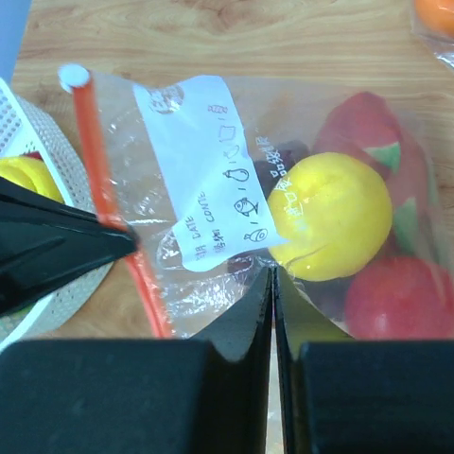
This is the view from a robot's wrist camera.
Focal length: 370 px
To bring the yellow fruit at (x=331, y=203) to the horizontal middle of the image, push it to the left.
Horizontal move in the image needed to bring the white label to the yellow fruit at (x=331, y=203): right.
In image terms, the vertical direction the yellow fruit at (x=331, y=203) must move to reach the white label is up.
